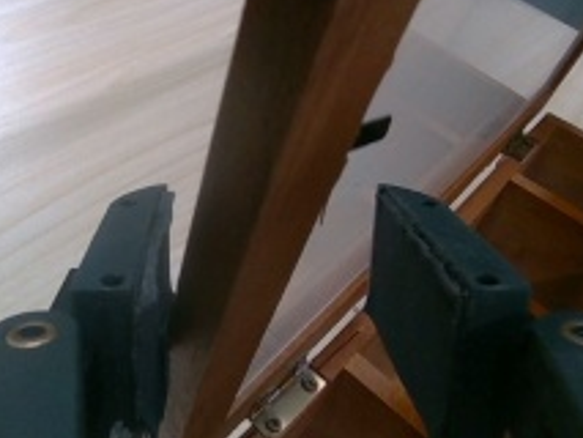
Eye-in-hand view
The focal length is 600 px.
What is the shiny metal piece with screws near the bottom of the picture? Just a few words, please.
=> A metal hinge
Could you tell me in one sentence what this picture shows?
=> Two dark gripper fingers are on either side of the wooden frame of an open, clear-paneled lid on a wooden box with compartments.
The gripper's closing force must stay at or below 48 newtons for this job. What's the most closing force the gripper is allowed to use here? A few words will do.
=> 48 newtons
depth of the point at (225,223)
Roughly is fine.
=> About 3 inches from the camera.
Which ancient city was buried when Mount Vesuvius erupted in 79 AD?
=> Pompeii was buried by the eruption of Mount Vesuvius in 79 AD.
I want to know how far the point at (395,318) is from the camera. Roughly is fine.
=> Depth: 4 inches.
What's the depth of the point at (34,162) in this frame? Roughly is fine.
=> Around 10 inches.
I want the one farther from the camera, the point at (554,165) or the small brass hinge @ (286,403).
=> The point at (554,165), by depth.
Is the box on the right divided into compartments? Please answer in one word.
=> Yes
